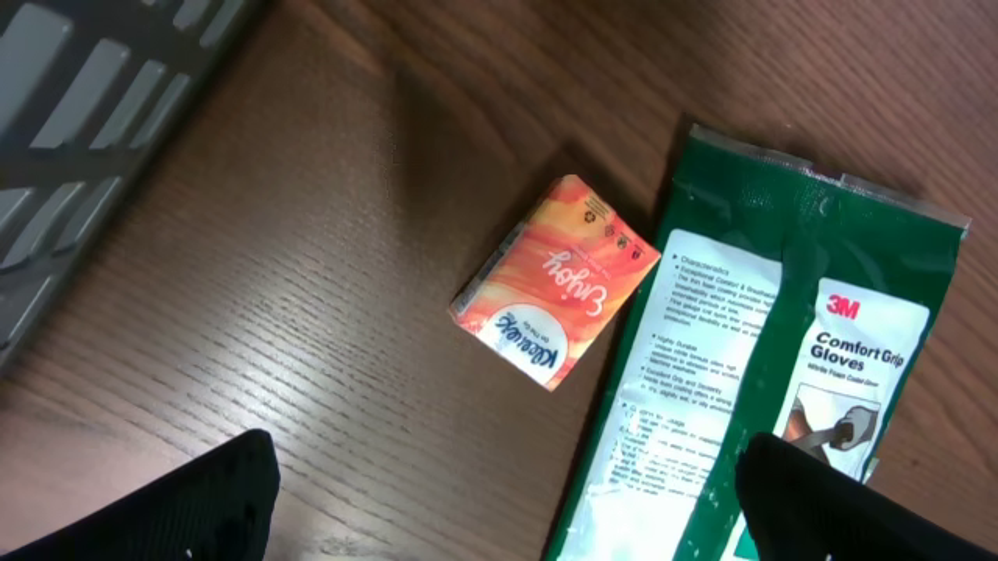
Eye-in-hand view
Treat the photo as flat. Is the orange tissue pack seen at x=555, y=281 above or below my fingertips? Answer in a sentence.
The orange tissue pack seen at x=555, y=281 appears above the fingertips in the photo.
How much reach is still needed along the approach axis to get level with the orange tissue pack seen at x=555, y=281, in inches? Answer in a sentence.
Along the tool axis, the orange tissue pack seen at x=555, y=281 sits beyond the tool tip by 4.4 in.
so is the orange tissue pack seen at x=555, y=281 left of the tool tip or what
No
